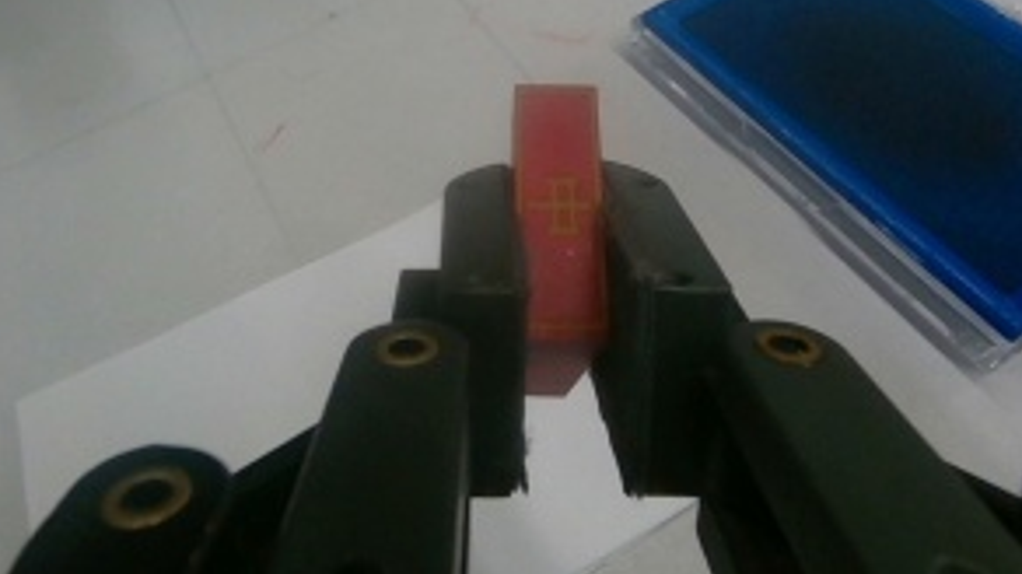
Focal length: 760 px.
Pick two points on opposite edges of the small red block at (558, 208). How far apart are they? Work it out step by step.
True size ≈ 4.3 cm
Endpoints: (555, 84), (564, 392)
Size in pixels = √((564 − 555)² + (392 − 84)²) = 308 px
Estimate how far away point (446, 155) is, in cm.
23.7
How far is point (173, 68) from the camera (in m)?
0.273
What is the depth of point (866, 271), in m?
0.199
